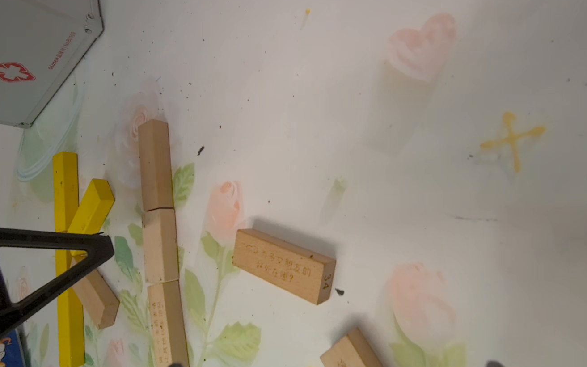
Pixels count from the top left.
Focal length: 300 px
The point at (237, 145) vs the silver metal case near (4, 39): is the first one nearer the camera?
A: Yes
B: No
A
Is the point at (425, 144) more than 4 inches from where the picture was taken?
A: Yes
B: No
A
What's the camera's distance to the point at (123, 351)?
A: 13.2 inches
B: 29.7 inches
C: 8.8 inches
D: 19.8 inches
A
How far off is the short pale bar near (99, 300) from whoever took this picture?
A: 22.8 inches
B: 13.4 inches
B
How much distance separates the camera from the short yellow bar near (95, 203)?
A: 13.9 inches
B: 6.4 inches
A
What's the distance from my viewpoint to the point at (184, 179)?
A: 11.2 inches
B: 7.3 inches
A
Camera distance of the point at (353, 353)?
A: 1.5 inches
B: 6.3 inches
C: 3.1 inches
B
